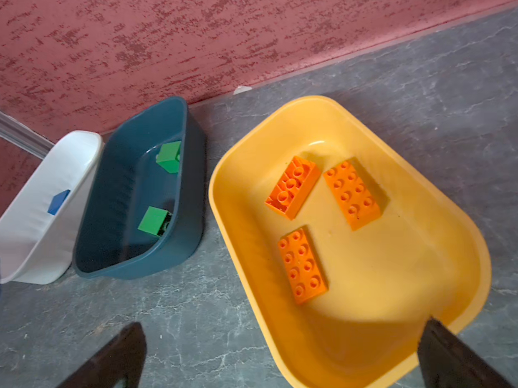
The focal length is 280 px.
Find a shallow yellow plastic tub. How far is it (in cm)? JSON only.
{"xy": [406, 269], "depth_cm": 24.5}
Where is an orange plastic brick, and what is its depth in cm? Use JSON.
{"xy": [295, 184], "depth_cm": 31.2}
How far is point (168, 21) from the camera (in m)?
0.416
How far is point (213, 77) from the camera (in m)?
0.499
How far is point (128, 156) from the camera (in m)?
0.474
